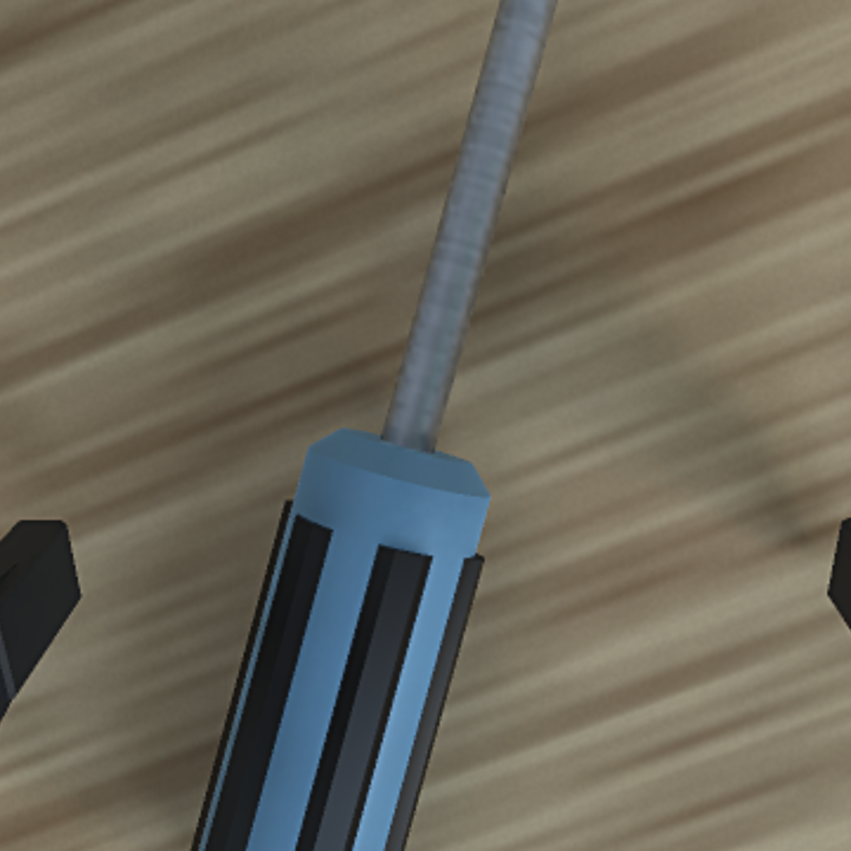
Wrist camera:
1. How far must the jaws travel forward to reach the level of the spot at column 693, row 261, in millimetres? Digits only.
22
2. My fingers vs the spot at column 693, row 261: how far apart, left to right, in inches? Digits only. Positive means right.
+1.2
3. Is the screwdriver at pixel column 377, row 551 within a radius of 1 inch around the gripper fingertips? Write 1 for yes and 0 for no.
1
